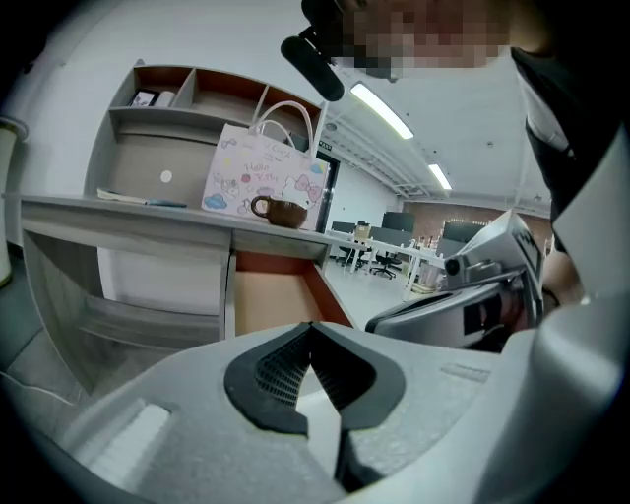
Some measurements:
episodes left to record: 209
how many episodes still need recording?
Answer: 209 episodes
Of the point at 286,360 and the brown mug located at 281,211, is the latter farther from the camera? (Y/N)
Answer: Y.
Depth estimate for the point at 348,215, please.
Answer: Somewhere near 411.2 centimetres.
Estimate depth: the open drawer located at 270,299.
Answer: Roughly 29.1 centimetres.
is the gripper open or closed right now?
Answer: It looks closed, with the black fingertips meeting at the tip.
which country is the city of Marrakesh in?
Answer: Marrakesh is in Morocco.
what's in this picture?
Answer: A wrist-camera view of a grey wooden desk with shelves, holding a Hello Kitty bag and a brown mug above a pulled-out drawer, with a person at the right and an office behind.
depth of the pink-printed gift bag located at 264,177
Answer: I'd say 39.4 centimetres.
